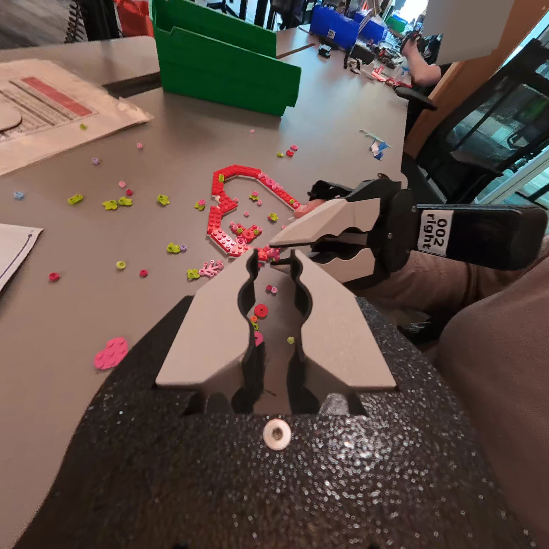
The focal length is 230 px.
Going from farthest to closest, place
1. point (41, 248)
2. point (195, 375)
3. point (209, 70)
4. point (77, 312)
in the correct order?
point (209, 70) > point (41, 248) > point (77, 312) > point (195, 375)

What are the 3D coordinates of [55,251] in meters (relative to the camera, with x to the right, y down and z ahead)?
(-0.222, -0.024, 0.234)

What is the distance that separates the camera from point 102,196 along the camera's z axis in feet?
0.940

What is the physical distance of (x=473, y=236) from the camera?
17.6 centimetres

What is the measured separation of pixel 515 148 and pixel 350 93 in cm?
76.5

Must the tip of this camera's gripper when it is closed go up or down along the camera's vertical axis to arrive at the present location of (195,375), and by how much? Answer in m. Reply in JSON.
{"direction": "down", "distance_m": 0.044}

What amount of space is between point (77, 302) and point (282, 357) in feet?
0.672

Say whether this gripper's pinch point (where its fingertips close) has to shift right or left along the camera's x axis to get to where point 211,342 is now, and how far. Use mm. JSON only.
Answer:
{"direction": "left", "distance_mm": 21}

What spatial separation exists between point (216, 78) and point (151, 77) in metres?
0.144

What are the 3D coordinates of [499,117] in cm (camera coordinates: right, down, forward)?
(102.1, -71.2, 104.6)

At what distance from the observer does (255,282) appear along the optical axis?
0.285 metres

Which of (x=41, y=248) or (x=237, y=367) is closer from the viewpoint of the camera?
(x=237, y=367)

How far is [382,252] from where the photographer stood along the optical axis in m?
0.203

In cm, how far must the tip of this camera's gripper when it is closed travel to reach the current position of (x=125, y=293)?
17.4

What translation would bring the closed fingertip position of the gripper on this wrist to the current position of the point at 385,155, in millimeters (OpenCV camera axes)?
(317, -327, 508)

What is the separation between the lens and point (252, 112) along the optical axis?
1.735 ft

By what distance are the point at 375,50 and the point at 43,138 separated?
2.072 metres

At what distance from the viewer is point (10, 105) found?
1.048 ft

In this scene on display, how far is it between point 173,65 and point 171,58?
0.010 m

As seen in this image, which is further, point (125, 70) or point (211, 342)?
point (125, 70)

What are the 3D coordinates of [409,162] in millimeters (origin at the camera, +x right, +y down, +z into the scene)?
(738, -614, 1264)

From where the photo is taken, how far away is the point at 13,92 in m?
0.334

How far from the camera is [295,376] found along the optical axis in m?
0.238

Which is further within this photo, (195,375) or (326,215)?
(326,215)

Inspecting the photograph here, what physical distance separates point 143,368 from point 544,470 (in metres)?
0.278

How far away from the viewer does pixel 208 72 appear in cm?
45.0

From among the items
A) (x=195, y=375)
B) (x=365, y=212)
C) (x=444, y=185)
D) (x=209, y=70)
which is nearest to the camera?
(x=195, y=375)
